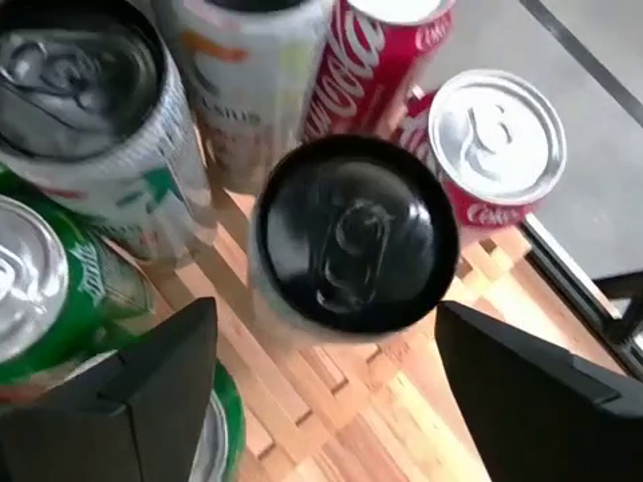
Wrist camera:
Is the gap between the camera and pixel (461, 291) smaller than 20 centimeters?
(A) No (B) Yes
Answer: A
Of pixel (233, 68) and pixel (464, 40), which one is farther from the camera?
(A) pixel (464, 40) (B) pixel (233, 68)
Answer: A
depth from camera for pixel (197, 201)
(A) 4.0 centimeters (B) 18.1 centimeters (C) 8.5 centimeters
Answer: B
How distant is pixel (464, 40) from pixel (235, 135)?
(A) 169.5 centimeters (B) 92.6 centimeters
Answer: A
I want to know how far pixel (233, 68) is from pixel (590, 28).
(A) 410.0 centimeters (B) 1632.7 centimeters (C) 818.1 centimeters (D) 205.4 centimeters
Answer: D
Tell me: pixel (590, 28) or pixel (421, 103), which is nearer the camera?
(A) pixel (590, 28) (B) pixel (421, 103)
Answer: B
